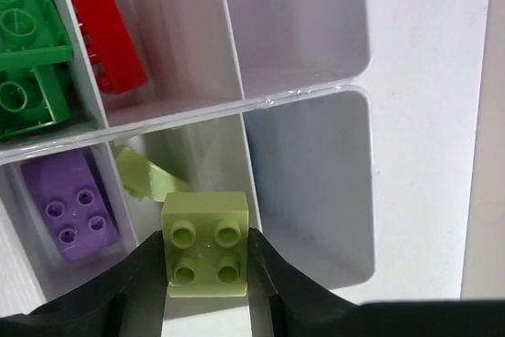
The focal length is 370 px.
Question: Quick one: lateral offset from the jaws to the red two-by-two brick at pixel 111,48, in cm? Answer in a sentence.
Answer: The left/right displacement of the red two-by-two brick at pixel 111,48 relative to the tool tip is 5.1 cm to the left.

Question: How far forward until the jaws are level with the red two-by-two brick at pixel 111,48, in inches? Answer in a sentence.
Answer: The approach depth from the fingertips to the red two-by-two brick at pixel 111,48 is about 3.8 in.

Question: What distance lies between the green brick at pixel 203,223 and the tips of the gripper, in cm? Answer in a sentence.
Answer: The separation between the fingertips and the green brick at pixel 203,223 measures 1.9 cm.

